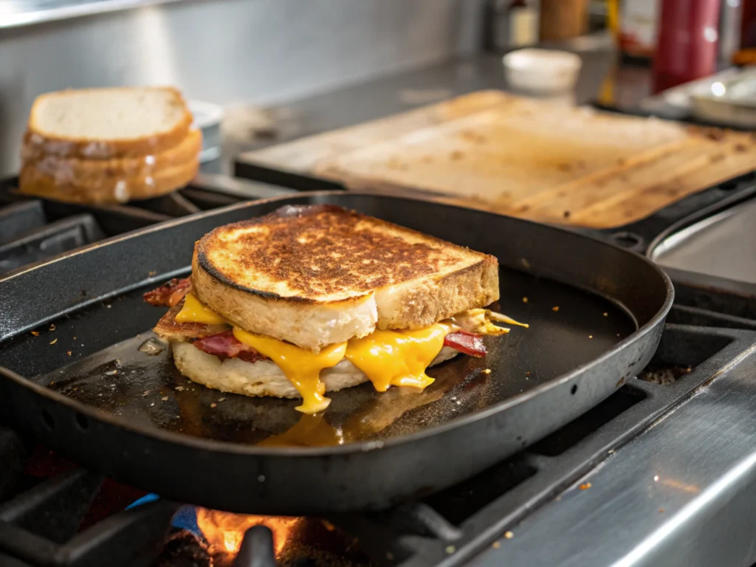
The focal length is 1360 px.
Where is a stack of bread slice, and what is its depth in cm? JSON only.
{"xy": [108, 145], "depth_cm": 84.2}
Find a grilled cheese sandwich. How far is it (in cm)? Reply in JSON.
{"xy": [326, 306], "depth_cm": 61.3}
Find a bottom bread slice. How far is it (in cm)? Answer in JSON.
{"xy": [263, 373], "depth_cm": 62.8}
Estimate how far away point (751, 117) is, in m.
1.09
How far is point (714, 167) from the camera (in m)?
0.98
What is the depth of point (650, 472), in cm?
57.9
